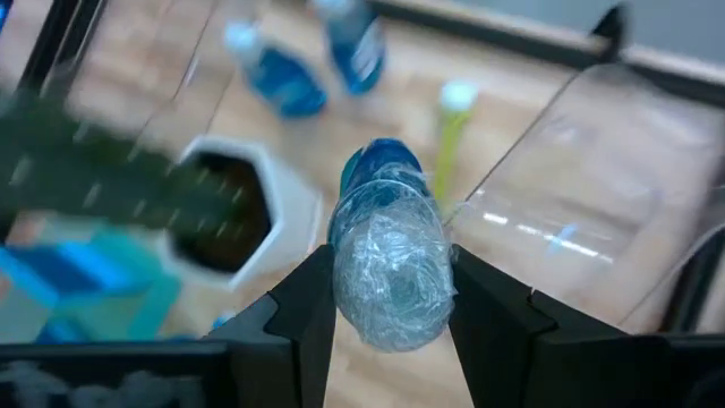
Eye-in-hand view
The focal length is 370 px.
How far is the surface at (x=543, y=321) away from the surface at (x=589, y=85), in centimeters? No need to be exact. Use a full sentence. The segment joining the surface at (x=543, y=321) and the surface at (x=589, y=85) has a length of 44 cm.
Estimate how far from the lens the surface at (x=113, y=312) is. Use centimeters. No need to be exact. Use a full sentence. Measured from the camera, the surface at (x=113, y=312) is 52 cm away.
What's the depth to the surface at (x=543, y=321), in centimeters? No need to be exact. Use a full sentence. The range from the camera to the surface at (x=543, y=321) is 6 cm.
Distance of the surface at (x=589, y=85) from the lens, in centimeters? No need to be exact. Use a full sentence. The surface at (x=589, y=85) lies at roughly 41 cm from the camera.
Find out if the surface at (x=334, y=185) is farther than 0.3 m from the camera Yes.
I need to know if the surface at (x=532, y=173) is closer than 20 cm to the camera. No.
